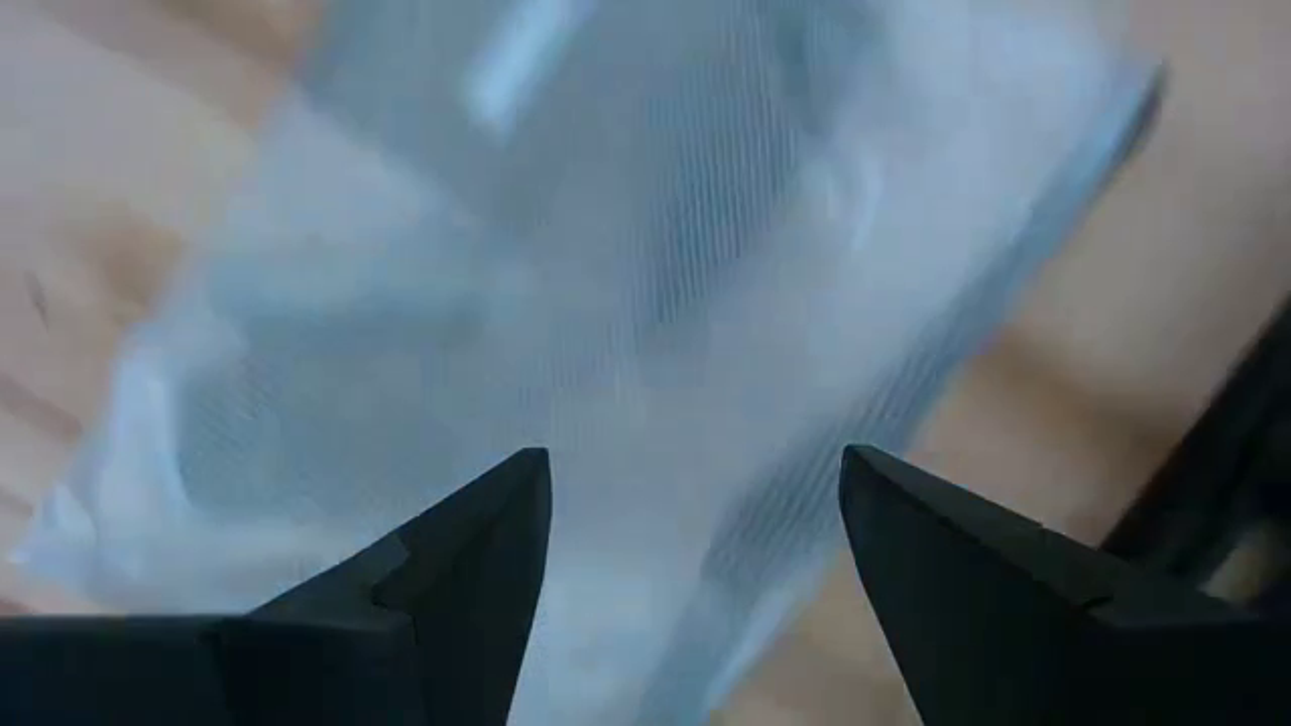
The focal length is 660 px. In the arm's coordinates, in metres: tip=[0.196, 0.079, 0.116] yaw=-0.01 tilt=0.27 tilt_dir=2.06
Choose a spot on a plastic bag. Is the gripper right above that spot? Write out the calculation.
Plastic bag: pixel (638, 234)
Where the gripper would land: (718, 376)
Error right in the image ≈ -0.029 m
Error up in the image ≈ 0.050 m
Image right, in the arm's axes = (cos(yaw), sin(yaw)) = (cos(-0.01), sin(-0.01)) = (1.000, -0.010)
Image up, in the arm's axes = (-sin(yaw), cos(yaw)) = (0.010, 1.000)
Move = error right × image right + error up × image up = -0.029 × (1.000, -0.010) + 0.050 × (0.010, 1.000) = (-0.029, 0.050) m
Goal = tip + move = (0.196, 0.079) + (-0.029, 0.050) = (0.167, 0.129) m
Length of the move = √((-0.029)² + 0.050²) = 0.058 m
Lined up (within 0.02 m)? 0.058 ≥ 0.02, so no
